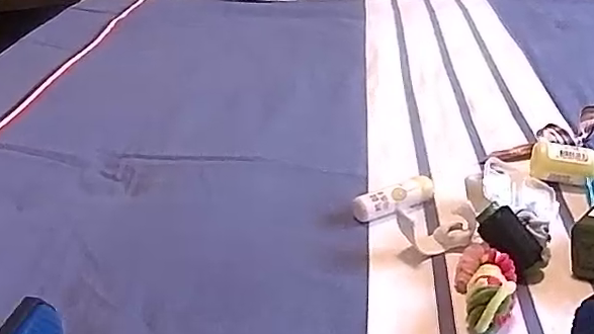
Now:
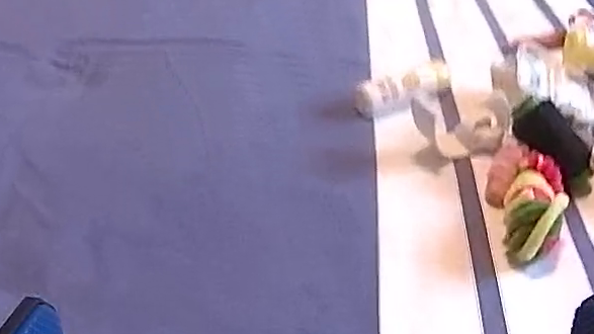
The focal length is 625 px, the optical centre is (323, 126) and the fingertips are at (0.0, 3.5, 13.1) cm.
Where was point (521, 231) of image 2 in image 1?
[476, 310]
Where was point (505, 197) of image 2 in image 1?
[467, 285]
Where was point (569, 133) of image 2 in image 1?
[523, 233]
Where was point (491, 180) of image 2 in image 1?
[458, 272]
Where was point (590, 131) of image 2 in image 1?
[544, 229]
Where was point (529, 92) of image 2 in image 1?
[492, 201]
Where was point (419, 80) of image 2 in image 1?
[406, 192]
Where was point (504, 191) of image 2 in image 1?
[467, 280]
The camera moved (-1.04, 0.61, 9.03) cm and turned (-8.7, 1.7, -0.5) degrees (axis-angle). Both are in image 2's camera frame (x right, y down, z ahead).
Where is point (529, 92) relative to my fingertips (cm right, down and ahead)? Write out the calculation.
In image 1: (492, 201)
Lens distortion: small
With the camera's turn undone = (492, 201) rotated by (8.7, -1.7, 0.5) degrees = (471, 107)
Shift in x = 471 − 529 = -58 px
Pixels from centre = 471 − 323 = 148 px
Depth = (focal length × move right − pixels from centre × move ahead) ÷ shift = (625 × (-1.04) − 148 × 9.03) ÷ (-58) = (-650 − 1336.44) ÷ (-58) = -1986.44 ÷ (-58) = 34.2 cm
Right of the camera ≈ 11.8 cm
Down from the camera ≈ -1.9 cm
From the fingertips = (right, down, depth) − fingertips = (11.8, -1.9, 34.2) − (0.0, 3.5, 13.1) = (11.8, -5.4, 21.1) cm
Would the fingertips close on that exact spot? no
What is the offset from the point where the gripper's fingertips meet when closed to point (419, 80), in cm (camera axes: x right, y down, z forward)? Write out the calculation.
In image 1: (406, 192)
Lens distortion: small
With the camera's turn undone = (406, 192) rotated by (8.7, -1.7, 0.5) degrees = (387, 97)
Shift in x = 387 − 419 = -32 px
Pixels from centre = 387 − 323 = 64 px
Depth = (focal length × move right − pixels from centre × move ahead) ÷ shift = (625 × (-1.04) − 64 × 9.03) ÷ (-32) = (-650 − 577.92) ÷ (-32) = -1227.92 ÷ (-32) = 38.4 cm
Right of the camera = (x − centre x) × depth ÷ focal length = (419 − 323) × 38.4 ÷ 625 = 5.9 cm
Down from the camera = (y − centre y) × depth ÷ focal length = (80 − 126) × 38.4 ÷ 625 = -2.8 cm
From the fingertips = (right, down, depth) − fingertips = (5.9, -2.8, 38.4) − (0.0, 3.5, 13.1) = (5.9, -6.3, 25.3) cm
Would the fingertips close on that exact spot? no
